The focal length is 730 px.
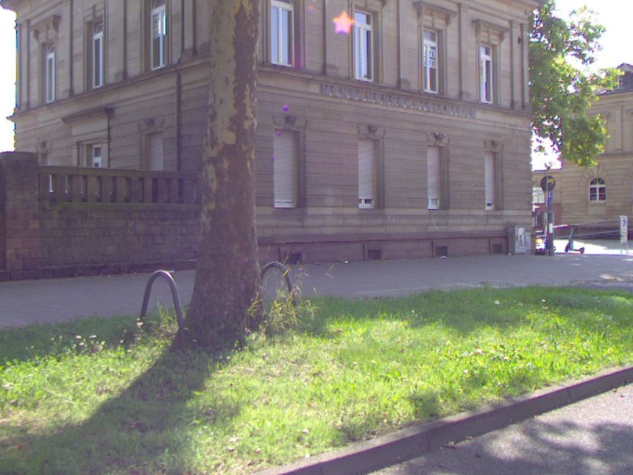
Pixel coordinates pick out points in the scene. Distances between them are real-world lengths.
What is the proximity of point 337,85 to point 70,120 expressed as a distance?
9.03 m

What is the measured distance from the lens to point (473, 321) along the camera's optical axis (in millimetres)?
9678

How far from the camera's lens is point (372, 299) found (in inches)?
451

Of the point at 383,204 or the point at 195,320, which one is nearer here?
the point at 195,320

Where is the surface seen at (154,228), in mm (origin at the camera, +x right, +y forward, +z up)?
(-3885, 17175, 202)

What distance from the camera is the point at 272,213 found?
19824 mm

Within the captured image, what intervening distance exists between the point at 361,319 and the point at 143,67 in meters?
13.9

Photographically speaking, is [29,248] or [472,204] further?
[472,204]

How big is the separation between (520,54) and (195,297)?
24.0m

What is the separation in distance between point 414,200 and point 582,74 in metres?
18.7

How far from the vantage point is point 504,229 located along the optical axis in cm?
2776

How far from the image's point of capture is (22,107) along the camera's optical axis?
26647 millimetres

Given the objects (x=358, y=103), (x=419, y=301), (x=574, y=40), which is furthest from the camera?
(x=574, y=40)

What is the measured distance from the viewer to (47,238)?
1529 cm

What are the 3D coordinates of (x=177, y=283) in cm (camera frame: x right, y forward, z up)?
(-147, 763, -47)

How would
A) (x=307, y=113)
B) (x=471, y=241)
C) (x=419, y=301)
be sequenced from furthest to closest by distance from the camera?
(x=471, y=241), (x=307, y=113), (x=419, y=301)

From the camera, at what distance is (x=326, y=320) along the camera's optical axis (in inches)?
356

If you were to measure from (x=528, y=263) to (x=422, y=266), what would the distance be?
3649 mm

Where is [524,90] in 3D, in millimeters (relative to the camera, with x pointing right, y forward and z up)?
(8096, 29282, 5577)

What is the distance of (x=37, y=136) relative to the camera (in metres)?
25.7

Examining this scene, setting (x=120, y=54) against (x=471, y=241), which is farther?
(x=471, y=241)

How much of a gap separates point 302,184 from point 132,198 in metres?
5.50

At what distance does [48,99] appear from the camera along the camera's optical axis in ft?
85.3
